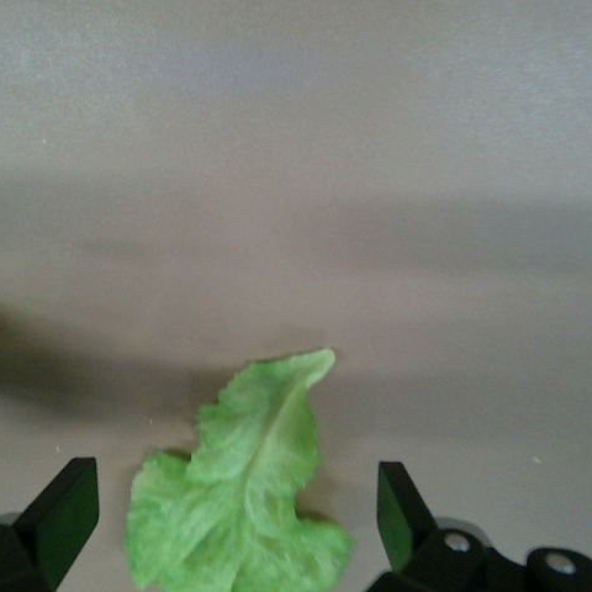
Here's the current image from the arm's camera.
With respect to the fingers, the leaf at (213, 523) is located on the left.
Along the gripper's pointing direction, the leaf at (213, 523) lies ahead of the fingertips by 0.071 m.
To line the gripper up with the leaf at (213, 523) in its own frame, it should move 0.019 m to the left and 0.064 m down.
